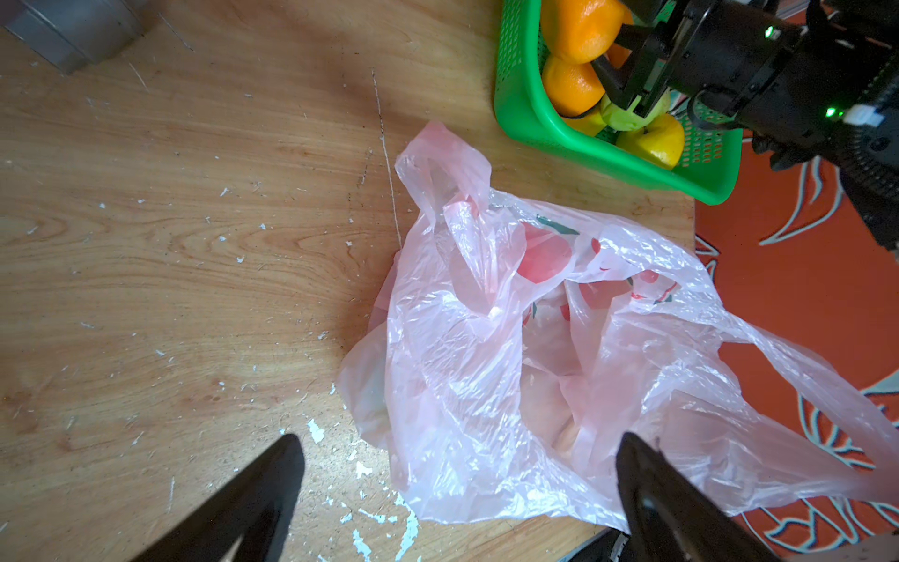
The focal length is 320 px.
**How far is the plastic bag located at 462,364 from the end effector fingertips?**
approx. 10.3 centimeters

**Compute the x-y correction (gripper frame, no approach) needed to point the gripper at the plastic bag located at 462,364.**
0.6 centimeters right / 4.9 centimeters down

